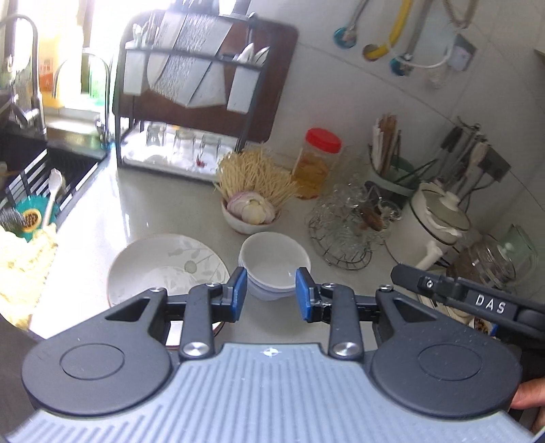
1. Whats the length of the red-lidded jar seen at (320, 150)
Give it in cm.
About 18.5 centimeters, I think.
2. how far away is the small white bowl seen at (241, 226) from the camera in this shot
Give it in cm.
Somewhere near 45.6 centimeters.
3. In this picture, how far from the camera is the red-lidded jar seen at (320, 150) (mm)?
Somewhere near 583 millimeters.
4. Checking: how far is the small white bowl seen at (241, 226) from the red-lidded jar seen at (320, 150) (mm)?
Around 273 millimeters.
